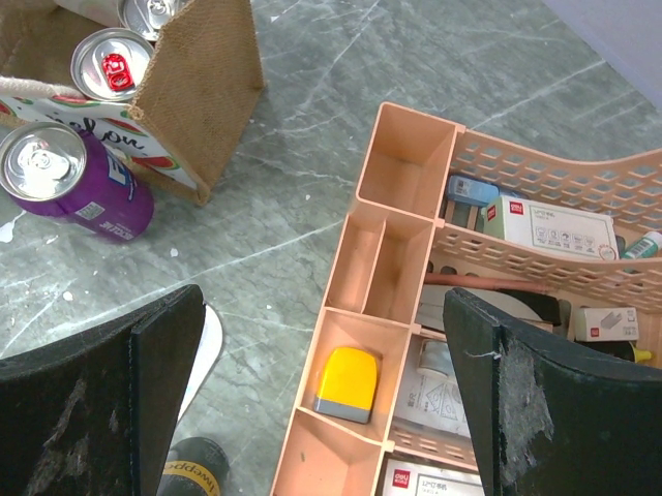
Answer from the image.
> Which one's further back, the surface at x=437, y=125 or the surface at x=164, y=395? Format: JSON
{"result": "surface at x=437, y=125"}
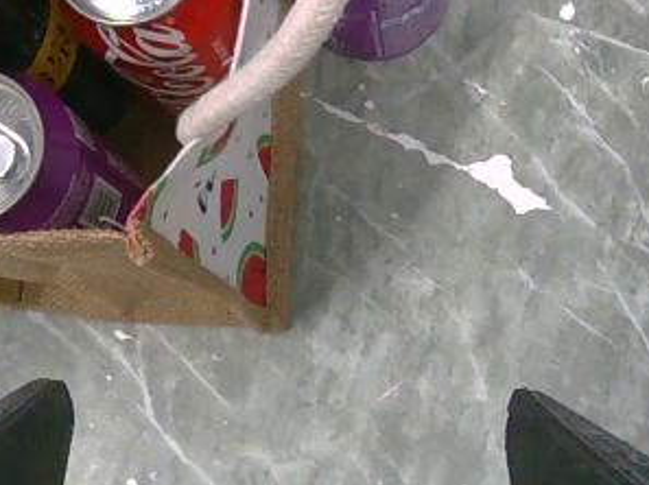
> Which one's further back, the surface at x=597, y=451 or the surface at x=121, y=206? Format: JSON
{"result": "surface at x=121, y=206"}
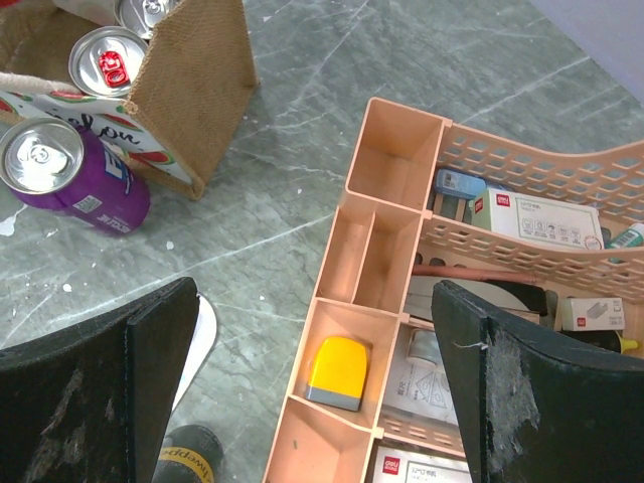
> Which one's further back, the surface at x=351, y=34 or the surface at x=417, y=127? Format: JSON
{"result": "surface at x=351, y=34"}
